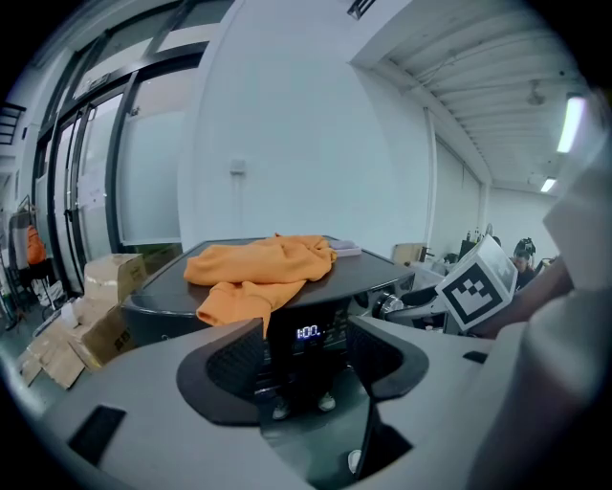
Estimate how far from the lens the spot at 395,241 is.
Roughly 130.9 cm
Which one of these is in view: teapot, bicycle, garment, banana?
Garment
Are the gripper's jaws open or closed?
They are open
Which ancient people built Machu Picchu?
The Inca built Machu Picchu.
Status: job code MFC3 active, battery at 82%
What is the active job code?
MFC3
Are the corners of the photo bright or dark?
Dark, almost black
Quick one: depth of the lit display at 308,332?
Roughly 20.4 cm
